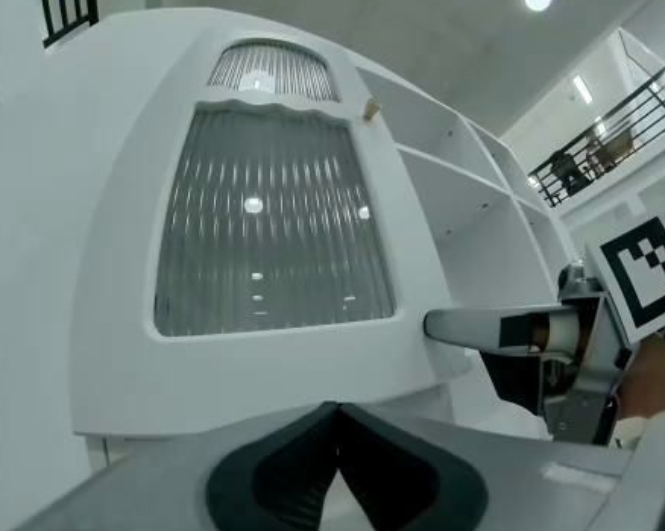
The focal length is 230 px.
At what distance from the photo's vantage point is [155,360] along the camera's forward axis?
10.7cm

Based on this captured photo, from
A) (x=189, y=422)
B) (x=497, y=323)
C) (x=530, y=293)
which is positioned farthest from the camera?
(x=530, y=293)

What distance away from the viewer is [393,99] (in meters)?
0.54

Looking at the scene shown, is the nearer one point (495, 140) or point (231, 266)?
point (231, 266)

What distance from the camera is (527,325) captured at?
0.356ft

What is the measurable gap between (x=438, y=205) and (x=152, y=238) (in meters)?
0.51

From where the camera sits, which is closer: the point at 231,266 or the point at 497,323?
the point at 497,323

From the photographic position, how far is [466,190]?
44.1 cm

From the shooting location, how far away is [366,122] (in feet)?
0.92

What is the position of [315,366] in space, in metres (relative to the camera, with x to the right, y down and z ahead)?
(-0.011, 0.065, 0.138)

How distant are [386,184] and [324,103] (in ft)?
0.46

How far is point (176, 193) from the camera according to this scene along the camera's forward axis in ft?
0.53

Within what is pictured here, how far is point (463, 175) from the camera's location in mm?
399

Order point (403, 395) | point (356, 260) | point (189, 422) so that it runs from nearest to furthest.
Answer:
point (189, 422) → point (403, 395) → point (356, 260)

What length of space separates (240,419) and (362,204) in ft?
0.67

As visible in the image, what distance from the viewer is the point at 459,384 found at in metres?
0.47

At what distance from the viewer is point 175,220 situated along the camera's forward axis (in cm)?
15.3

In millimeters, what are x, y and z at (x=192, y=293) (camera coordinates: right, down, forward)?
(-93, 17, 138)

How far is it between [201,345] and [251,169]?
155 mm

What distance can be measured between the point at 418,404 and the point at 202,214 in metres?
0.23

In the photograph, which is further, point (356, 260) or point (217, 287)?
point (356, 260)

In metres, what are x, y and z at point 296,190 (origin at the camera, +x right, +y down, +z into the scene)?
(-0.032, -0.068, 0.203)

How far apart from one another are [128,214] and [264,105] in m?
0.18
